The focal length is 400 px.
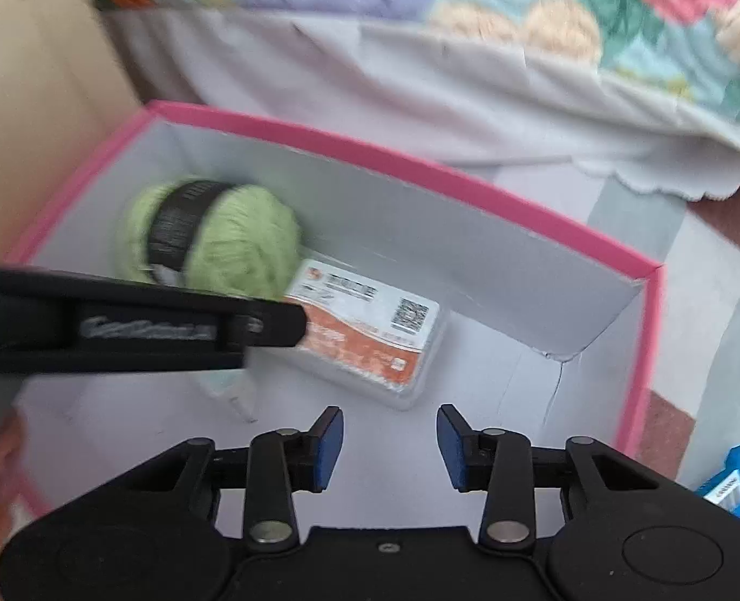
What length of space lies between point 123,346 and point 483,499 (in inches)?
7.28

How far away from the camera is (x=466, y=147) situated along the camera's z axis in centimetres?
25.7

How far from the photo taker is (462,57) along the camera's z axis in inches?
8.38

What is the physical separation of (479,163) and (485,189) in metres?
0.131

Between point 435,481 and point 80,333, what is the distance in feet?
0.595

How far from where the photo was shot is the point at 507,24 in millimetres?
191

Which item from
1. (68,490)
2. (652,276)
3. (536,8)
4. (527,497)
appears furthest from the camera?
(68,490)

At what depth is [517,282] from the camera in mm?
180

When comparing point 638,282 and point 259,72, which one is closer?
point 638,282

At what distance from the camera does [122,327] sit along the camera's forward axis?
0.236 ft

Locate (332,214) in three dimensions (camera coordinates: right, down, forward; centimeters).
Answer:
(-2.0, -4.6, 21.3)

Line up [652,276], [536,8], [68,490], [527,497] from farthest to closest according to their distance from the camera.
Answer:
[68,490] → [536,8] → [652,276] → [527,497]

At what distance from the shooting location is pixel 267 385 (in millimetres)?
224

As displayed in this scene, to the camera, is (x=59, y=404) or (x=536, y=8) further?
(x=59, y=404)

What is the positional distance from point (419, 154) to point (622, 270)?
17.6cm

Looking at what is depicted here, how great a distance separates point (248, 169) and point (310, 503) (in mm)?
187

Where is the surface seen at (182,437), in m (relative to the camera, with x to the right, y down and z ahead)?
(-0.114, 0.081, 0.214)

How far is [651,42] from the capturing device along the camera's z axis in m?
0.152

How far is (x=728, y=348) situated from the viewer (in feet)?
0.648

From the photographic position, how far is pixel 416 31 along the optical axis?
0.207 metres

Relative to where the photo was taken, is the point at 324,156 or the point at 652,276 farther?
the point at 324,156

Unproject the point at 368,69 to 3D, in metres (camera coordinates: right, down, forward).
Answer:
(-0.003, -0.148, 0.228)

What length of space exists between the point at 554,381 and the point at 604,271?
9.3cm
